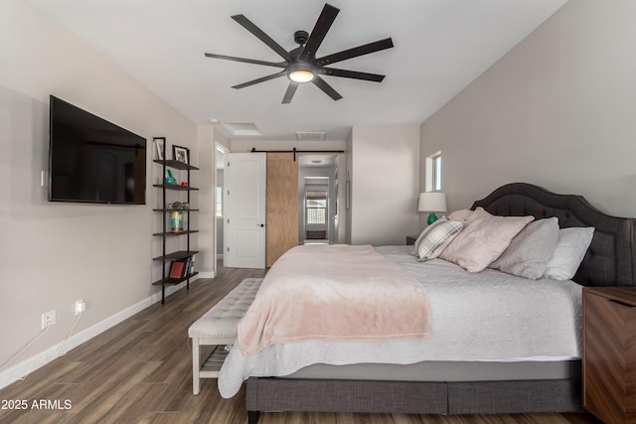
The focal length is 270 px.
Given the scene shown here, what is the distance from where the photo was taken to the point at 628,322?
1.08 meters

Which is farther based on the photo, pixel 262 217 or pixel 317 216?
pixel 317 216

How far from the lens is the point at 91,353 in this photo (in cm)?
215

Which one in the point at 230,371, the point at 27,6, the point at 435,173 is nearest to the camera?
the point at 230,371

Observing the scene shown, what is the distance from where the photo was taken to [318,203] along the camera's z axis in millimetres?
11117

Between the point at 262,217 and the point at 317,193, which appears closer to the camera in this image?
the point at 262,217

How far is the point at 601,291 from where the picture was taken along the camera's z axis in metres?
1.24

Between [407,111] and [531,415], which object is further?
[407,111]

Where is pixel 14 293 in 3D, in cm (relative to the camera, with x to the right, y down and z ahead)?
(-198, 53, 179)

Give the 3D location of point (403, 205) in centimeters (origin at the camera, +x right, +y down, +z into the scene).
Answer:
(144, -12, 459)

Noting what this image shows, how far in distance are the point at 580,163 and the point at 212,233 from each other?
14.8 ft

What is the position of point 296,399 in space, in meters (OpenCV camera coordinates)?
(-0.11, 0.94, 1.38)

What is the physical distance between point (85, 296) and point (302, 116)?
330 cm

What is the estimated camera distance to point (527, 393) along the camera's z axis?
1394mm

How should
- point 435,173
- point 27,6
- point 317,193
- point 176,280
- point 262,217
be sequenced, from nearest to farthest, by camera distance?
1. point 27,6
2. point 176,280
3. point 435,173
4. point 262,217
5. point 317,193

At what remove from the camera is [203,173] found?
4543 millimetres

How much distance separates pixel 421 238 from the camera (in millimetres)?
2379

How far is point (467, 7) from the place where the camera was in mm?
1891

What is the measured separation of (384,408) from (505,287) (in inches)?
34.9

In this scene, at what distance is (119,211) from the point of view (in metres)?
2.79

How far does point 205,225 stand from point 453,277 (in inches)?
157

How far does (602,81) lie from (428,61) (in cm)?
133

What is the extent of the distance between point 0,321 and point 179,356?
1081 millimetres
